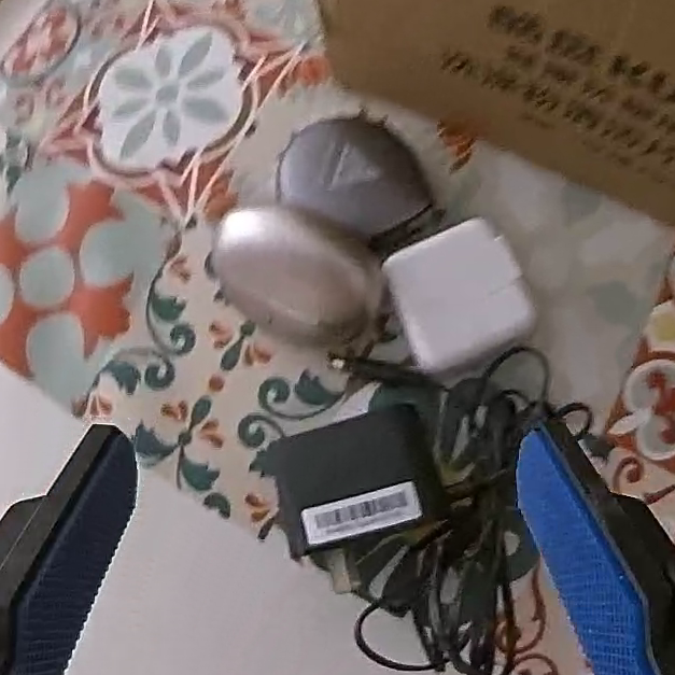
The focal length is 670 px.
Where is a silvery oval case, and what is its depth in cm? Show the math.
Position in the image: (296, 277)
Edges: (215, 241), (379, 318)
Size in pixels = √((379 − 215)² + (318 − 241)²) = 181 px
Actual size ≈ 6.0 cm
Distance = focal length × actual size / size in pixels = 670 × 6.0 / 181 = 22.2 cm
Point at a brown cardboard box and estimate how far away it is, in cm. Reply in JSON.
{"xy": [673, 8], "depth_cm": 14.0}
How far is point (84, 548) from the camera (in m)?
0.086
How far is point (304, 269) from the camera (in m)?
0.212
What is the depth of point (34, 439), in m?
0.246
